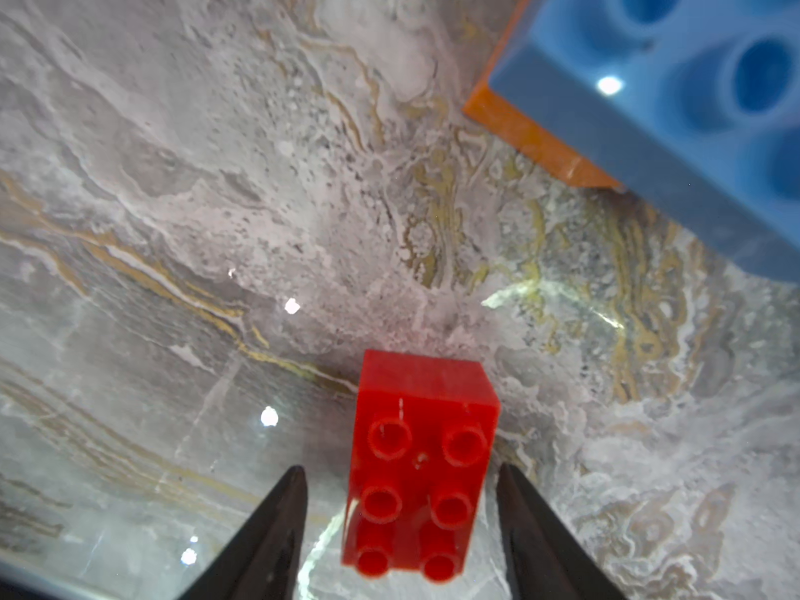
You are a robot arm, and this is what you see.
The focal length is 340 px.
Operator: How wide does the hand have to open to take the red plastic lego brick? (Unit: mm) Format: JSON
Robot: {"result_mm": 30}
